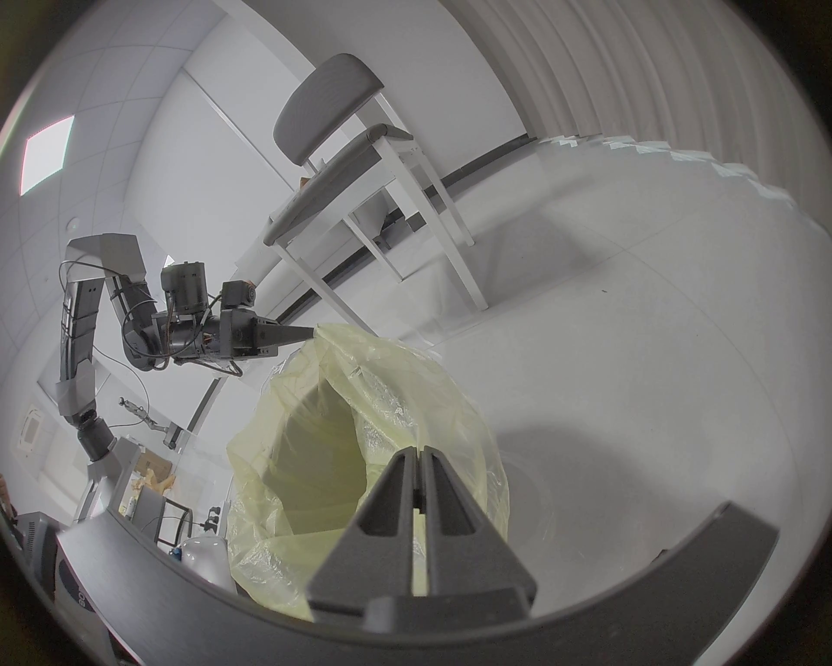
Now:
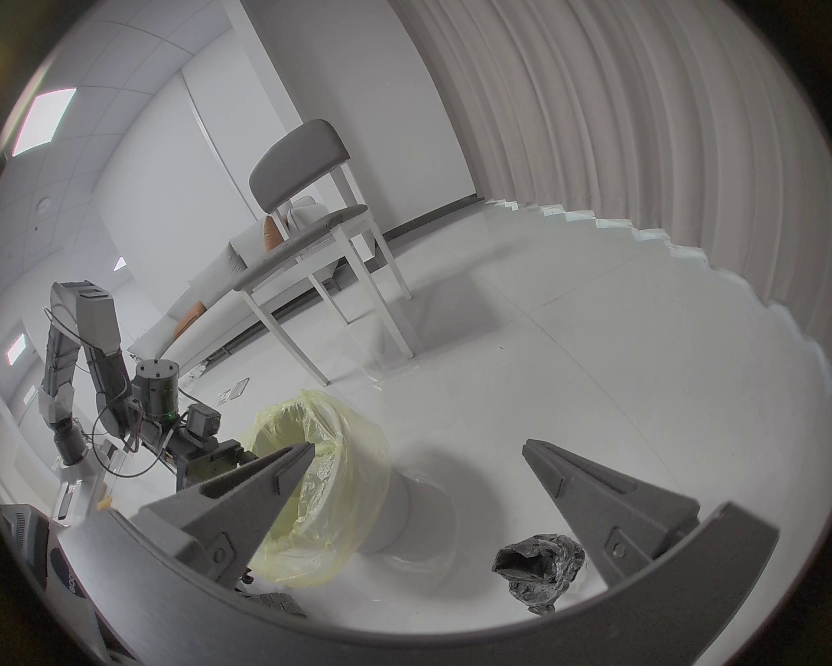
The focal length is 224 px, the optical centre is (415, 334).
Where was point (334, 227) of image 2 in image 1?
[377, 141]
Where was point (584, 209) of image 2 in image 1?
[657, 139]
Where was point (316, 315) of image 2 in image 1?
[368, 277]
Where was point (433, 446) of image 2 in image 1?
[528, 422]
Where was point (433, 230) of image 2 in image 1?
[485, 176]
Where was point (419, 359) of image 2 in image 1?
[496, 311]
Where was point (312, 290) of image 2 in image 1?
[363, 250]
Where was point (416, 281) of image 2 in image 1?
[477, 225]
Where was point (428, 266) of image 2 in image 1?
[487, 210]
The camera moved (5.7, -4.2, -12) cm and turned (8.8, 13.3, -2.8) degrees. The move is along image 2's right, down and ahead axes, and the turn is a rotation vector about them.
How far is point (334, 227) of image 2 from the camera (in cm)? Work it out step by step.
In image 1: (377, 141)
Lens distortion: too large to triangulate
Depth by eye ≈ 44.4 cm
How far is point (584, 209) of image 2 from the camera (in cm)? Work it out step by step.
In image 1: (657, 139)
Lens distortion: too large to triangulate
Depth by eye ≈ 89.3 cm
